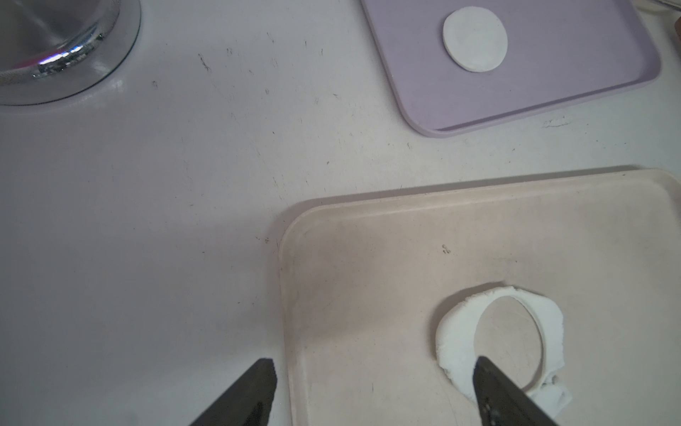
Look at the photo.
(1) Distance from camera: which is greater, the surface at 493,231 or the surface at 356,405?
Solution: The surface at 493,231
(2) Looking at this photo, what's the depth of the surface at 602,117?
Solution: Roughly 9.5 inches
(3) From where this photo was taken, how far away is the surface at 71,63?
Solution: Roughly 6.7 inches
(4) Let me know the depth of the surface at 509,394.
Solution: Roughly 2.8 inches
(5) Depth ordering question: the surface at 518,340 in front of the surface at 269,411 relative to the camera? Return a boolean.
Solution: False
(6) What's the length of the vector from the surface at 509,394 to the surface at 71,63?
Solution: Roughly 12.1 inches
